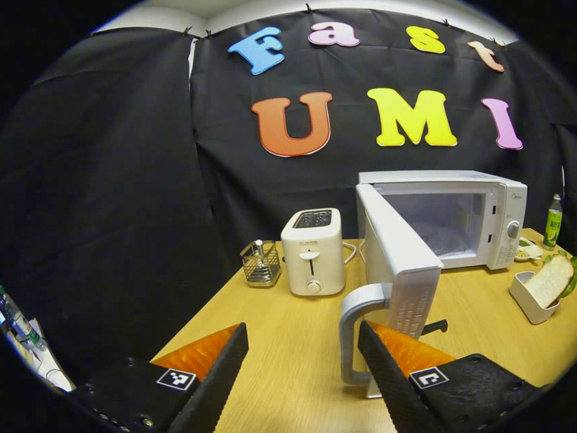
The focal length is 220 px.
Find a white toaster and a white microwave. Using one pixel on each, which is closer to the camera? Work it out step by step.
White toaster: pixel (311, 237), depth ≈ 39.3 cm
White microwave: pixel (460, 206), depth ≈ 47.7 cm
Compare the depths: 39.3 < 47.7
Closer: white toaster
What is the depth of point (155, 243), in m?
0.61
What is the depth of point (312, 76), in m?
0.62
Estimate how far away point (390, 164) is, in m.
0.70
